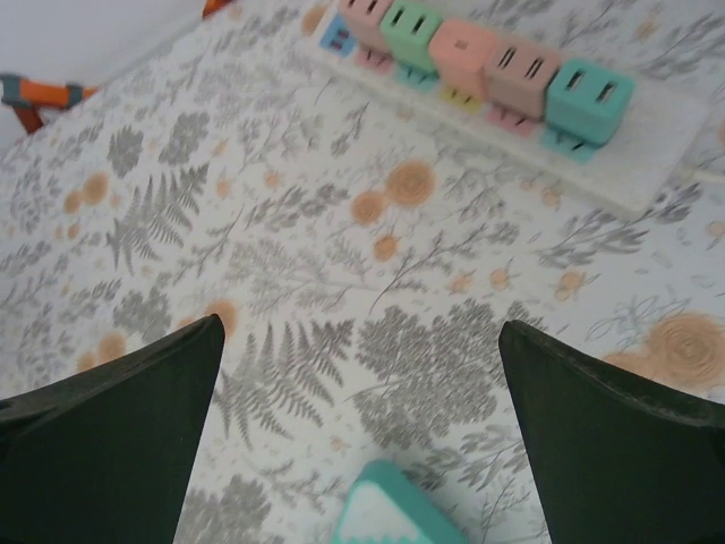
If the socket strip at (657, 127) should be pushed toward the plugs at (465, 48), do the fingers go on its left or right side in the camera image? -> right
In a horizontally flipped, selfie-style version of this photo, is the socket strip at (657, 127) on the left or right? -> left
